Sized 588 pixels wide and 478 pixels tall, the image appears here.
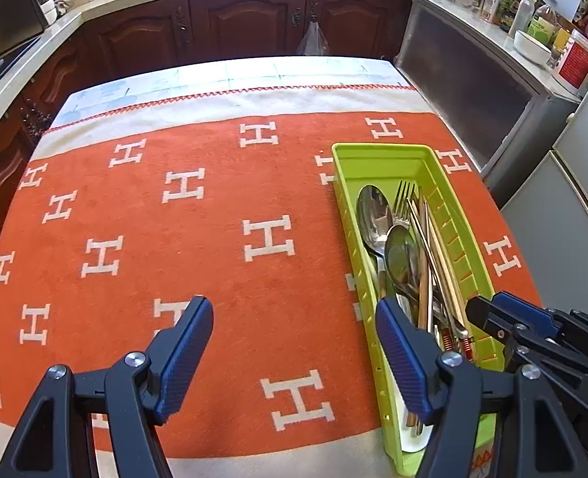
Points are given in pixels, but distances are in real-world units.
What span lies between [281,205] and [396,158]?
138mm

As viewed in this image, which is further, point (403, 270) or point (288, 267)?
point (288, 267)

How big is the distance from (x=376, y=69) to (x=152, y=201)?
46.4 cm

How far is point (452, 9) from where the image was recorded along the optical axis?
0.573 m

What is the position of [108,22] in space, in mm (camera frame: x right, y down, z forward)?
(-576, -650, 577)

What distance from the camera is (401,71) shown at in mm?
905

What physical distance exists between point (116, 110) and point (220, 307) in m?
0.362

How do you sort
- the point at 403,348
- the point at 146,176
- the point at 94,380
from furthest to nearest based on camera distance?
the point at 146,176 > the point at 403,348 > the point at 94,380

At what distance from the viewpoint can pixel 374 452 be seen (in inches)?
7.28

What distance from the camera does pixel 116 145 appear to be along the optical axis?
334mm

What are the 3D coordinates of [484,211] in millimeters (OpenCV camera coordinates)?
(242, -31, 315)

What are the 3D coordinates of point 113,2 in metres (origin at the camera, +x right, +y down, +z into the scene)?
(-0.540, -0.686, 0.525)

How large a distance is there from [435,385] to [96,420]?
0.265 metres

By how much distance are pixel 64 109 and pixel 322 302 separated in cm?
56.6

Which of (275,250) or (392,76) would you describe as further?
(392,76)

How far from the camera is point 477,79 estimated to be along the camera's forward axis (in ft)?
1.924

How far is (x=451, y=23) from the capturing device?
572 millimetres

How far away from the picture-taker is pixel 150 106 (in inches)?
14.90

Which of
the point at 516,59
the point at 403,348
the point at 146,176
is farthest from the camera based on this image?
the point at 516,59

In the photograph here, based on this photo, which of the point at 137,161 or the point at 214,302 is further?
the point at 137,161

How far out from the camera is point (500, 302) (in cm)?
16.7

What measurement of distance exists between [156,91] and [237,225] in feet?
1.028

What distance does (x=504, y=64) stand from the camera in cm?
47.0
